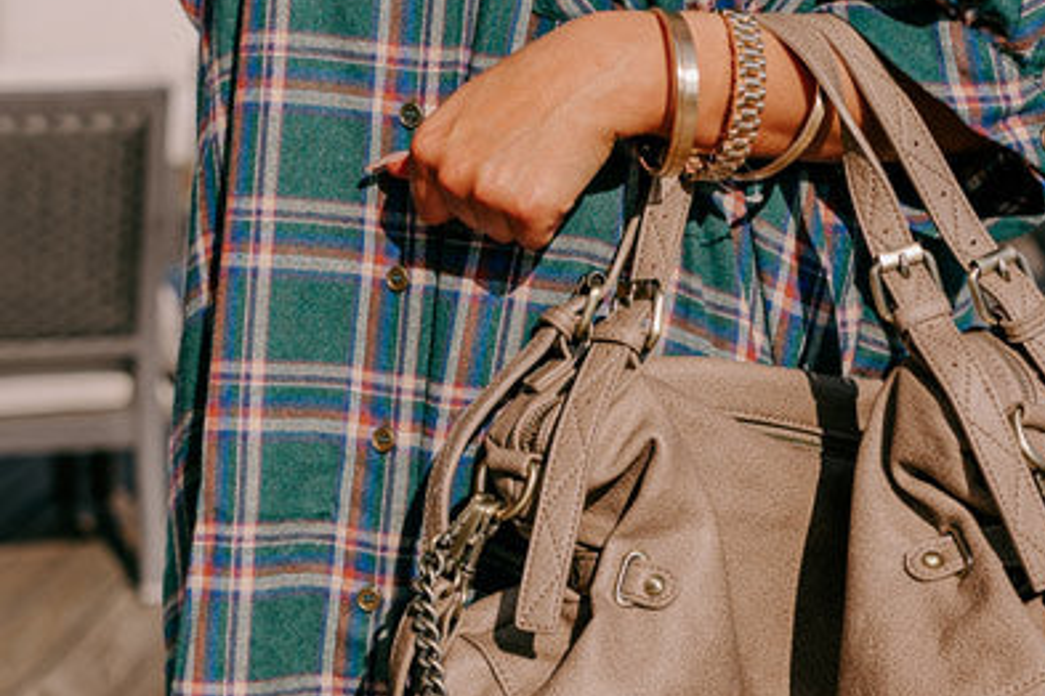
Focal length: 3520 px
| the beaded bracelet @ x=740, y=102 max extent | 0.07m |
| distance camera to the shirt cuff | 1.55m |
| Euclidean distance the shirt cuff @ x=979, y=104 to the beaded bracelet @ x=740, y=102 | 0.12m |
